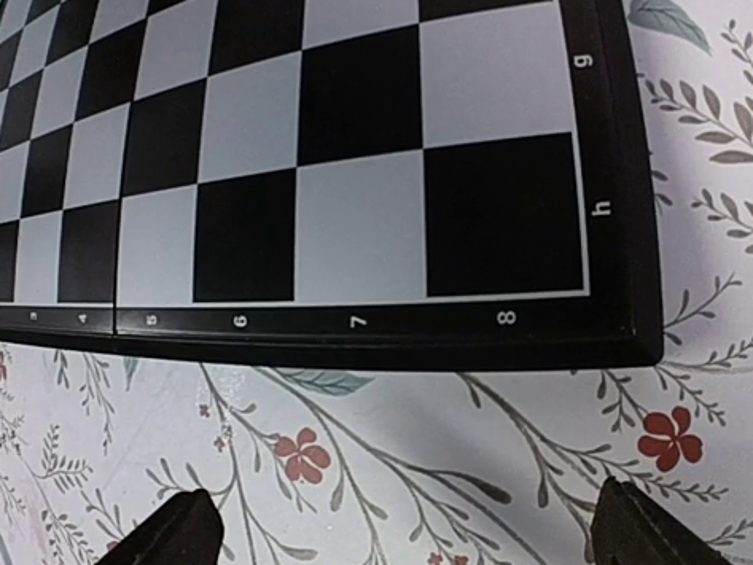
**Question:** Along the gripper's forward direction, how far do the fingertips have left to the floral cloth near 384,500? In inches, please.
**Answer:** 0.9 in

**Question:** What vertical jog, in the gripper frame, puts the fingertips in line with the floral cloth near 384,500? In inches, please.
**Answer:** 0.9 in down

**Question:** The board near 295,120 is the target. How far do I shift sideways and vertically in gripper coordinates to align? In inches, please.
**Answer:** 1.0 in left; 2.3 in up

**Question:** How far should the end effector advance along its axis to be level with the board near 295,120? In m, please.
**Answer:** 0.067 m

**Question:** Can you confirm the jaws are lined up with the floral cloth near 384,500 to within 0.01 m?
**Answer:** no

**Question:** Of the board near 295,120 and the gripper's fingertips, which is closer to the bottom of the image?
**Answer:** the gripper's fingertips

